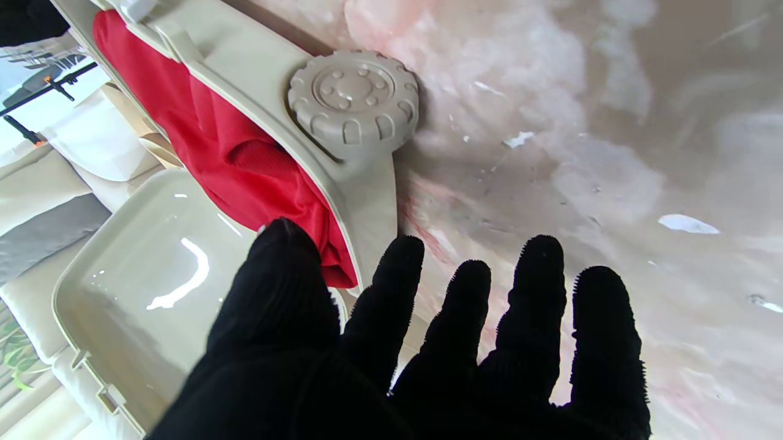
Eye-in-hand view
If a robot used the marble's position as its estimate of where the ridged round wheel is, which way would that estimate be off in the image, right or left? right
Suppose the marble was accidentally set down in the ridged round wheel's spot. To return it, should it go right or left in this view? right
